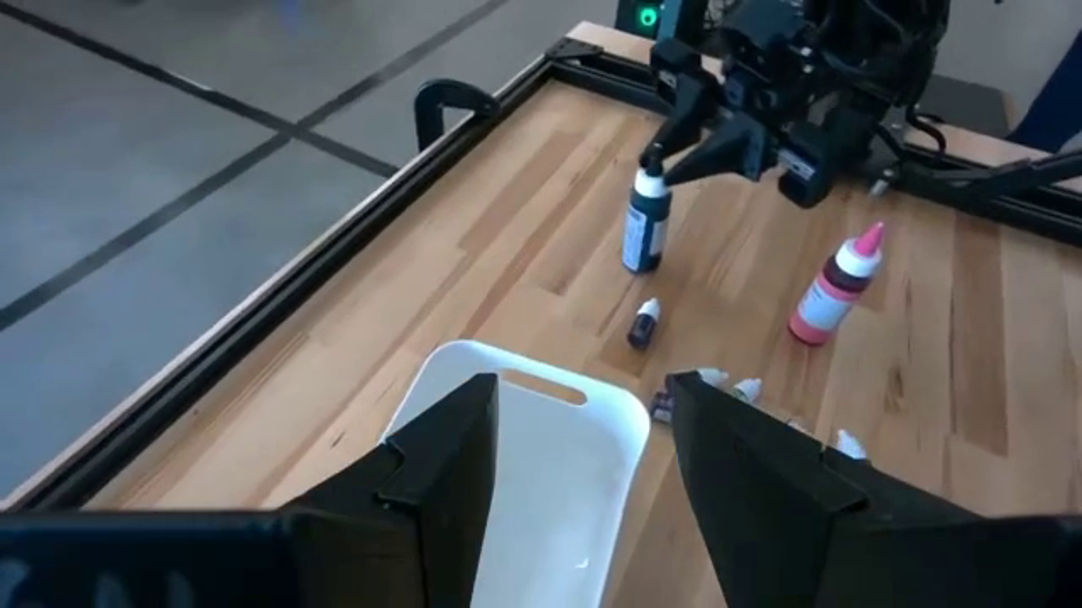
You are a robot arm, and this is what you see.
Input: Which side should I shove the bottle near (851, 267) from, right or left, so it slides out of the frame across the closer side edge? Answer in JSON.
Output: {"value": "left"}
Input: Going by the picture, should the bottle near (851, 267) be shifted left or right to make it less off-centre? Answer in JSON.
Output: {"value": "left"}
